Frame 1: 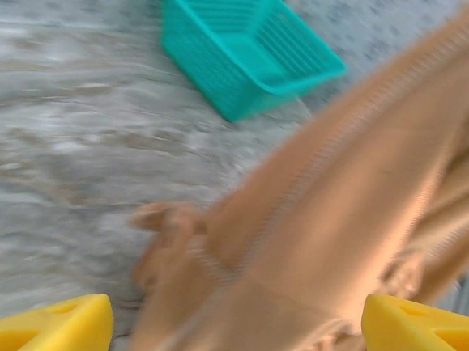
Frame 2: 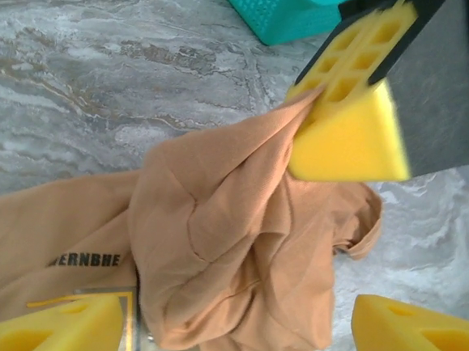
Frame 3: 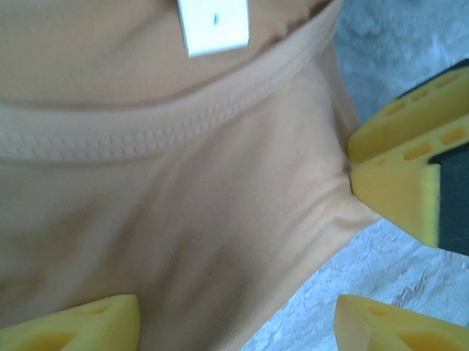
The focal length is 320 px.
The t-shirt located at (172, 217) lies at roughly 0.103 meters from the camera.
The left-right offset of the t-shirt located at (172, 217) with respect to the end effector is 0.021 meters left.
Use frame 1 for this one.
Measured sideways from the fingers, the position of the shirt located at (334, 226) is 0.038 meters right.
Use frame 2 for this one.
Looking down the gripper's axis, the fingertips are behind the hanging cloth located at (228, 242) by 0.028 meters.
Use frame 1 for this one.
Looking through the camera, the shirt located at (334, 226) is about 0.123 meters away.
